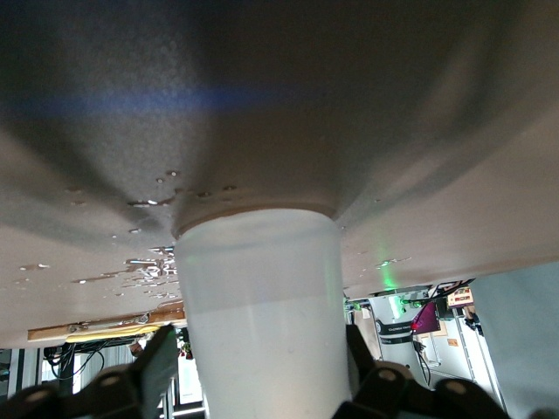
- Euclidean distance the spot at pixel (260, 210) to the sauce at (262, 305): 0.033 meters
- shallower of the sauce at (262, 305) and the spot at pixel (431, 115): the spot at pixel (431, 115)
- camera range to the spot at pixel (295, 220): 0.124 meters
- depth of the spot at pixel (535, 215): 0.220 meters
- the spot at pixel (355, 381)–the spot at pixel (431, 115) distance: 0.098 meters
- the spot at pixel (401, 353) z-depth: 1.219 meters
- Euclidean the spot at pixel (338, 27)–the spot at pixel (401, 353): 1.360 meters
